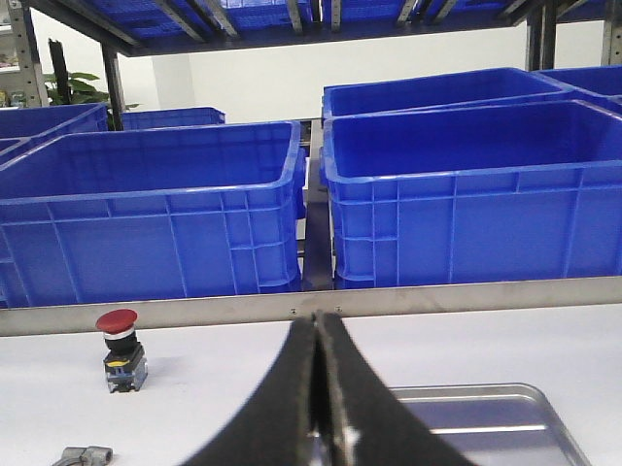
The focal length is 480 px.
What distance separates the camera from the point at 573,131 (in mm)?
769

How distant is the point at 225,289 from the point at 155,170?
348 mm

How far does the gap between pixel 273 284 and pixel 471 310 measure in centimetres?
24.6

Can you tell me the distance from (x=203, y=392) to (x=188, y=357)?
0.072 meters

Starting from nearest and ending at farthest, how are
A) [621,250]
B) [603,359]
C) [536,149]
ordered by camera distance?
[603,359] → [621,250] → [536,149]

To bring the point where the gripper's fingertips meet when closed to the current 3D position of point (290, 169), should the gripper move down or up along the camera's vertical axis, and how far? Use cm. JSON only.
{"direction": "up", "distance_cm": 9.7}

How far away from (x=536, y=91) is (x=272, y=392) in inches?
38.36

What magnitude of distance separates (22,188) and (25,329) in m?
0.220

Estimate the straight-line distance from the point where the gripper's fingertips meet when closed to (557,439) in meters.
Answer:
0.347

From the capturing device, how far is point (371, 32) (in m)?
2.320

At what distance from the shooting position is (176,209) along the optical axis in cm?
55.6

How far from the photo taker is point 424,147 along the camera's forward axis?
2.711 feet

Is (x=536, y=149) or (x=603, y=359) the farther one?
(x=536, y=149)

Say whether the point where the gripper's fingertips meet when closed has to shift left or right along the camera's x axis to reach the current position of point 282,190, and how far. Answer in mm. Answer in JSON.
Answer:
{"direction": "left", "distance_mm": 33}

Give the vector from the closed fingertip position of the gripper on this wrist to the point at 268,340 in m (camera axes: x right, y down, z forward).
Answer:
(-0.049, 0.106, 0.441)

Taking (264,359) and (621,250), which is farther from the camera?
(621,250)

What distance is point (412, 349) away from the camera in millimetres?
517

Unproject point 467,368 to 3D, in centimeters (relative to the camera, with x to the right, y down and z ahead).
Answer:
(15.8, 14.5, 47.7)

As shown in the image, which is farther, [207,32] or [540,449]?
[207,32]

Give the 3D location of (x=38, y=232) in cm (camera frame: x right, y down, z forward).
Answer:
(-32.1, 1.2, 57.5)

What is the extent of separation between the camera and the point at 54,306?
2.006ft

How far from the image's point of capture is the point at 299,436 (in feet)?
0.223

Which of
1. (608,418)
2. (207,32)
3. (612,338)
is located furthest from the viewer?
(207,32)

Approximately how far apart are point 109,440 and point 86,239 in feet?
0.818

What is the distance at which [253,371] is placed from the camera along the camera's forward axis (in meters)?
0.500

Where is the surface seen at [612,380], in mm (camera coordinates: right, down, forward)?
(280, 145, 443)

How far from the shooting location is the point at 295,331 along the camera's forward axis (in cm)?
10.4
